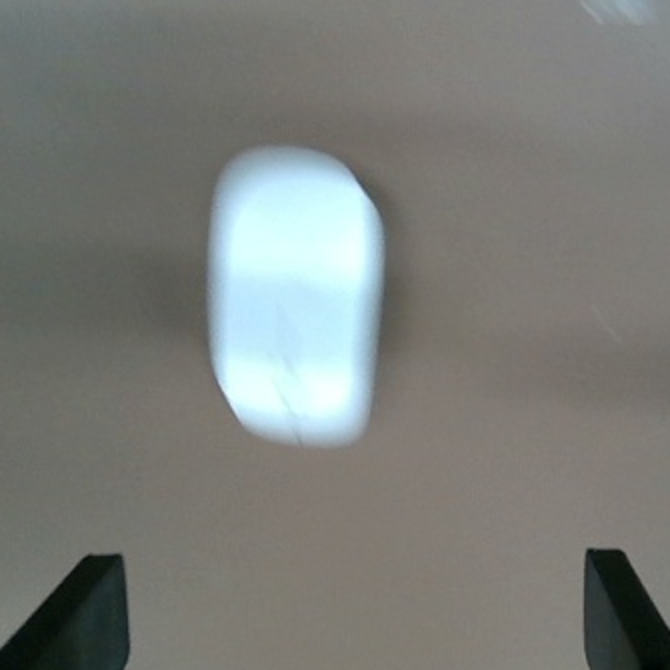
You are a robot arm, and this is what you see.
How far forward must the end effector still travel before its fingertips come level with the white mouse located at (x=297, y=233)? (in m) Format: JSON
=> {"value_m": 0.142}
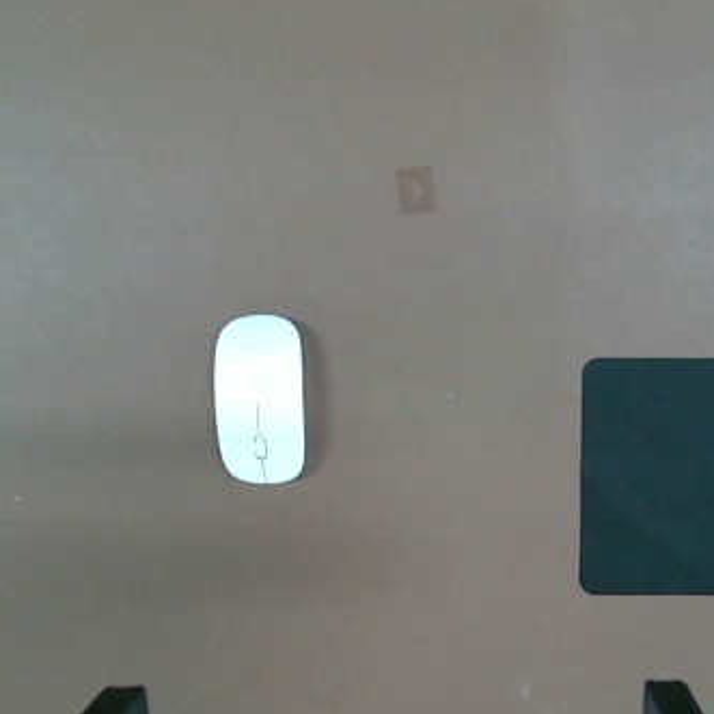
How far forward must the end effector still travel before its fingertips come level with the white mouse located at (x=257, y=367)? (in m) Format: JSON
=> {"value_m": 0.399}
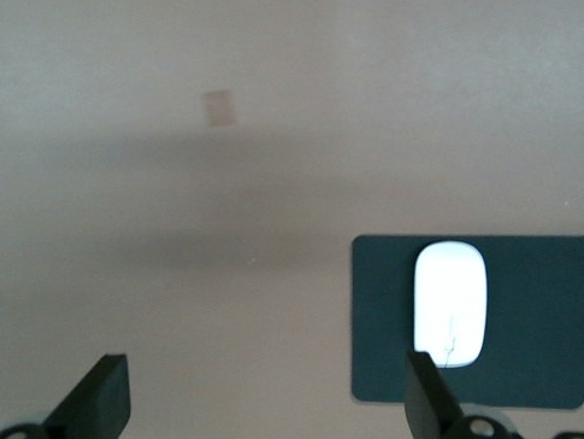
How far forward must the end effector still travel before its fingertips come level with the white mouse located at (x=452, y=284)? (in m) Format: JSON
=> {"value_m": 0.232}
